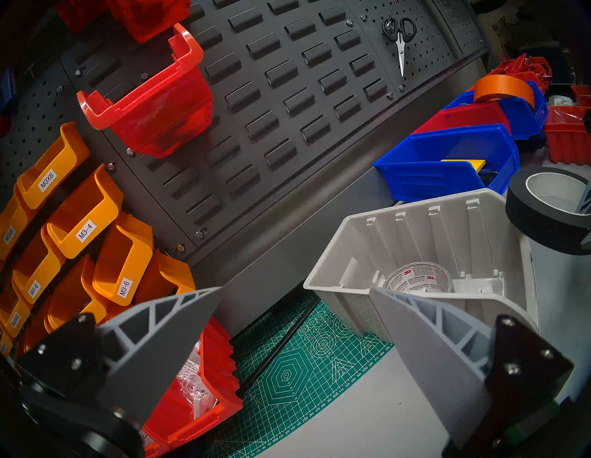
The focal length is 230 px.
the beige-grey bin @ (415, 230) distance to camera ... 0.292 metres
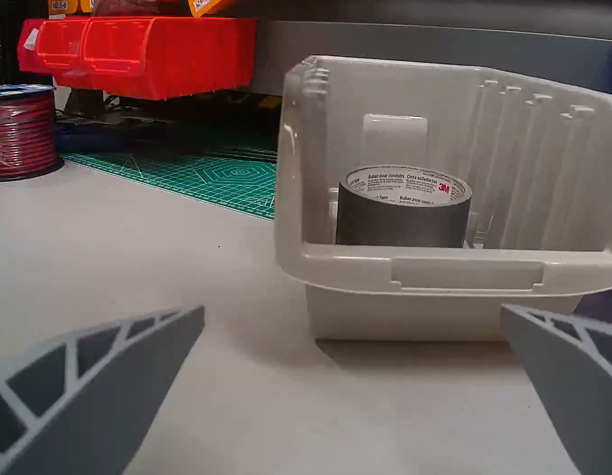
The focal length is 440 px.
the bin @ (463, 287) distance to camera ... 0.167 metres
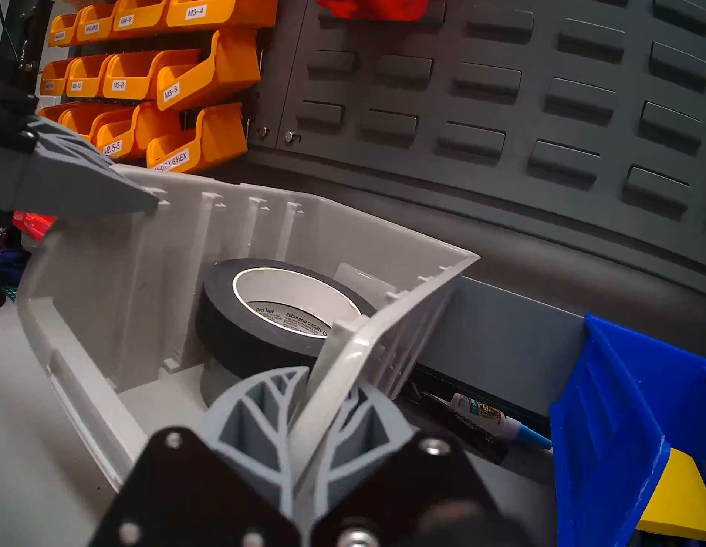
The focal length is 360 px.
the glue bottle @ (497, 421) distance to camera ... 0.365 metres
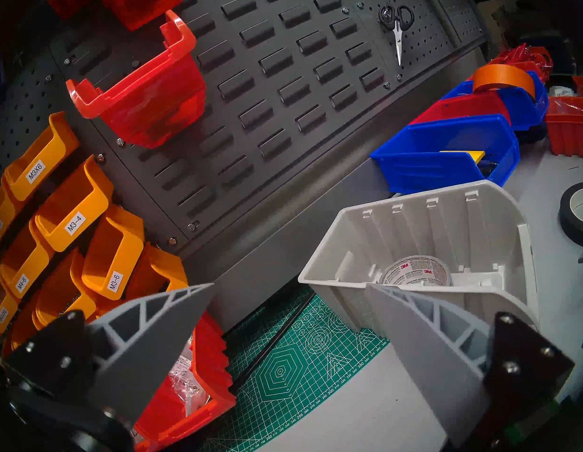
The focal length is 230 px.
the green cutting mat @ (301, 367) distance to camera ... 0.319 metres
